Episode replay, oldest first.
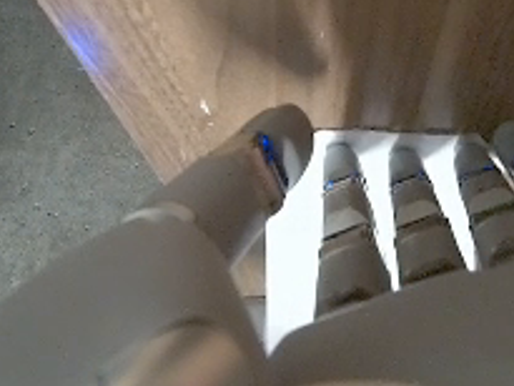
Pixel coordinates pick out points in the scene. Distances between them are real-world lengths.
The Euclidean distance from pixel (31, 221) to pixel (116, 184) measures 164mm.
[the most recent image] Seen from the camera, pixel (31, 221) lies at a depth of 1102mm.
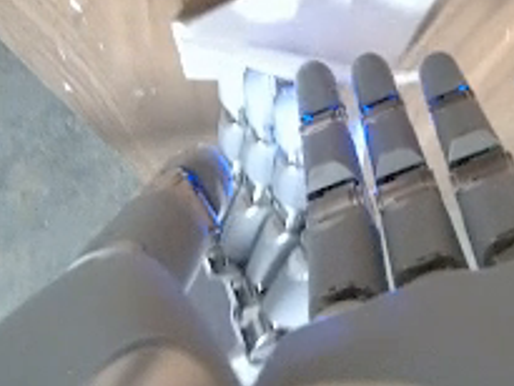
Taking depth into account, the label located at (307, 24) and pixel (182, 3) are 49mm apart.
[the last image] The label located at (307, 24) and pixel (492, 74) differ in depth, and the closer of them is the label located at (307, 24).
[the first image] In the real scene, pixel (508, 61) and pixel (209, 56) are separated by 82mm, point to point.
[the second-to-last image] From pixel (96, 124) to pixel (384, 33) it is 1020mm.
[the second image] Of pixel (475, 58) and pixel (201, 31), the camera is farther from pixel (475, 58).
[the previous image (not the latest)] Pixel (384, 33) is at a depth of 135mm.
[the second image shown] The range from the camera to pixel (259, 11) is 209mm.
